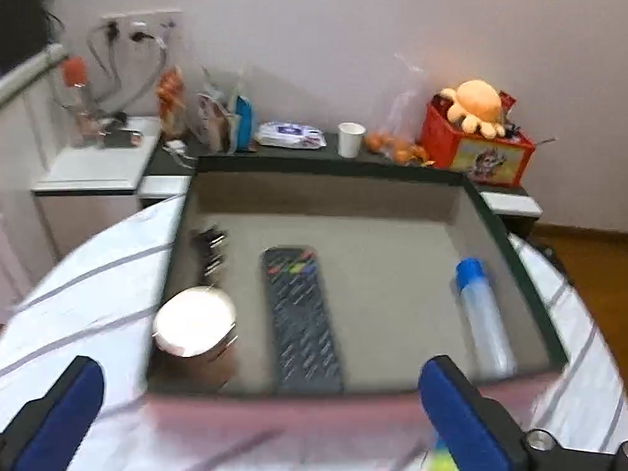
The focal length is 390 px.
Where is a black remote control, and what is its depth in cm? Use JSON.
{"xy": [307, 365], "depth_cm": 24.0}
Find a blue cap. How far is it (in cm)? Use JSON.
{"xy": [468, 272], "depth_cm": 30.0}
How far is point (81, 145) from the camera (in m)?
1.025
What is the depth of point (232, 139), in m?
1.040
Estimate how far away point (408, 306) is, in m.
0.300
